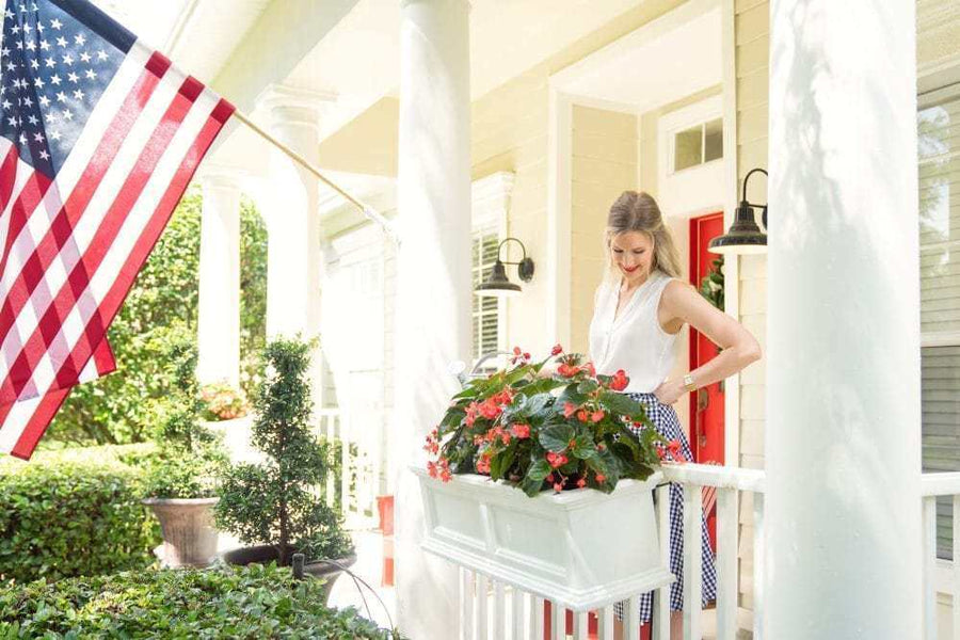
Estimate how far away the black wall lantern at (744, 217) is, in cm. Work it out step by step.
Edge pixels: (753, 168), (753, 253)
Actual size ≈ 38.3 cm
Size in the image = 253 − 168 = 85 px
Focal length ≈ 910 px
Depth = focal length × actual size ÷ size in the image = 910 × 38.3 ÷ 85 = 410.0 cm
